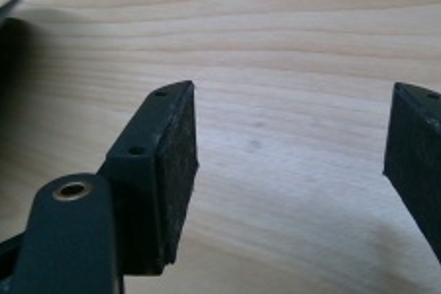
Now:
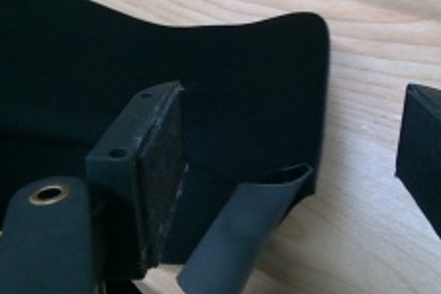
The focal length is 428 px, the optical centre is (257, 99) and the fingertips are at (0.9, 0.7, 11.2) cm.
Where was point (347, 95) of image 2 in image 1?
[82, 64]
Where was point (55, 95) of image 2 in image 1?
out of view
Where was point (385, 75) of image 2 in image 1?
[117, 38]
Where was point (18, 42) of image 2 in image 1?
out of view
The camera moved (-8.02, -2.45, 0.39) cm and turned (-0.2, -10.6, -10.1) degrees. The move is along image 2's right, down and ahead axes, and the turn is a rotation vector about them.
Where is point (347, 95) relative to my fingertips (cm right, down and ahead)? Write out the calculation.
Match in image 1: (82, 64)
Lens distortion: small
Corrected for the turn = (82, 64) rotated by (0.2, 10.6, 10.1) degrees = (177, 43)
Parallax in x = 177 - 347 = -170 px
Pixels from centre = 177 - 257 = -80 px
Depth = (focal length * move right - pixels from centre * move ahead) / parallax = (428 * (-8.02) - (-80) * 0.39) / (-170) = (-3432.56 - (-31.2)) / (-170) = -3401.36 / (-170) = 20.0 cm
Right of the camera = (x - centre x) * depth / focal length = (347 - 257) * 20.0 / 428 = 4.2 cm
Down from the camera = (y - centre y) * depth / focal length = (95 - 99) * 20.0 / 428 = -0.2 cm
Offset = (right, down, depth) - fingertips = (4.2, -0.2, 20.0) - (0.9, 0.7, 11.2) = (3.3, -0.9, 8.8) cm
Between the fingers? no
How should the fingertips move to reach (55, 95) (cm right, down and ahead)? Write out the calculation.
Match in image 1: out of view, so can't triangulate
Estimated depth ~ 22.9 cm
Right of the camera = (x - centre x) * depth / focal length = (55 - 257) * 22.9 / 428 = -10.8 cm
Down from the camera = (y - centre y) * depth / focal length = (95 - 99) * 22.9 / 428 = -0.2 cm
Offset = (right, down, depth) - fingertips = (-10.8, -0.2, 22.9) - (0.9, 0.7, 11.2) = (-11.7, -0.9, 11.7) cm
Between the fingers? no
